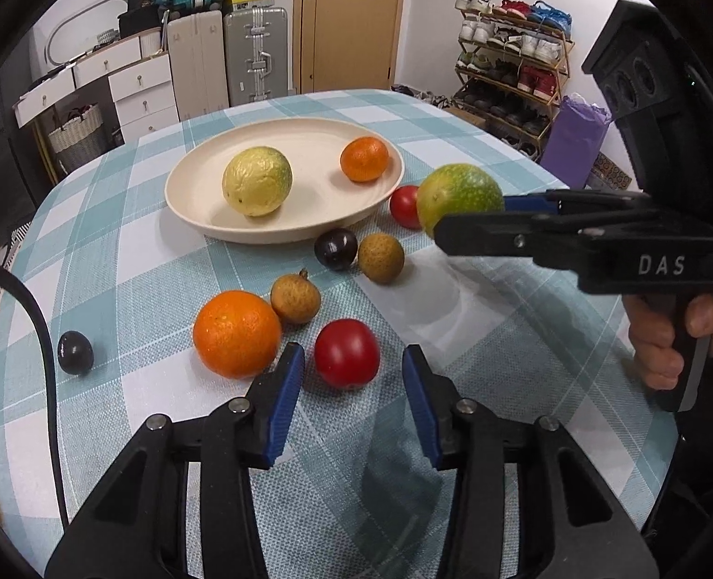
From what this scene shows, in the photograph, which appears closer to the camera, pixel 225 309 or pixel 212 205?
pixel 225 309

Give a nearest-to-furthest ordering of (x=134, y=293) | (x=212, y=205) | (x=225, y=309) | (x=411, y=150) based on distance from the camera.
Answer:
1. (x=225, y=309)
2. (x=134, y=293)
3. (x=212, y=205)
4. (x=411, y=150)

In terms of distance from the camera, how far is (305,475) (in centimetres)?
11.7

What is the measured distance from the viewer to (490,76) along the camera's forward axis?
53.81 inches

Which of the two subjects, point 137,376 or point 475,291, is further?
point 475,291

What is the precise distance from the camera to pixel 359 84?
2.279 m

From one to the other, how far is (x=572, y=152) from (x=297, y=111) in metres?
1.628

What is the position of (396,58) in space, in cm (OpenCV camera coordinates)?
(41.1, -231.4, 216.8)

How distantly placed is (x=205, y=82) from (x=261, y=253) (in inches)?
71.68

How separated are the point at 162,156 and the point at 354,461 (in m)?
0.436

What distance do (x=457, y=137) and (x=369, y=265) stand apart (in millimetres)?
340

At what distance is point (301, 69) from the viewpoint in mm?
1905

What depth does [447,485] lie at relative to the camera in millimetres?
116

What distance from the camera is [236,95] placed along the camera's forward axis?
140.4cm

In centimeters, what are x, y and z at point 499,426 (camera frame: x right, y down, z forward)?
(3.8, 3.7, 6.4)

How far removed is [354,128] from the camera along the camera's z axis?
0.295m

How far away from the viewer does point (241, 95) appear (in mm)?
1422

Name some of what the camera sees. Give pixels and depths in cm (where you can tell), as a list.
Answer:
- dark plum (336, 249): 18.6 cm
- big orange (237, 333): 12.7 cm
- red tomato (346, 352): 12.8 cm
- dark grape (75, 352)
